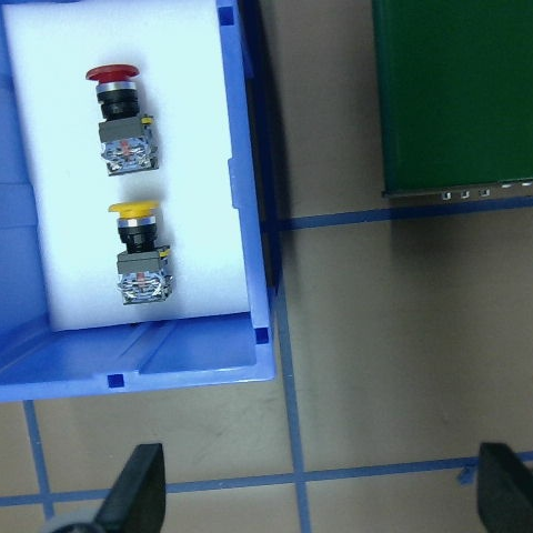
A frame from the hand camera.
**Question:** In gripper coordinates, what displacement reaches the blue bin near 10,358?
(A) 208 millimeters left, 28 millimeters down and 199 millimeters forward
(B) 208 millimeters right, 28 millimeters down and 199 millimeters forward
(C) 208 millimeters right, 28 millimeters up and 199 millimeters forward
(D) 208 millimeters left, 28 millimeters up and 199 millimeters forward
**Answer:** A

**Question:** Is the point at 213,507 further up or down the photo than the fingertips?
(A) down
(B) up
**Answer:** A

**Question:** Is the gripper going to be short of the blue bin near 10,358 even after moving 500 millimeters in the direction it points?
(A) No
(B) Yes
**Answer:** A

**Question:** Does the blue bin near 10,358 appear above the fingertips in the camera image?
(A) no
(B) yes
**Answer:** B

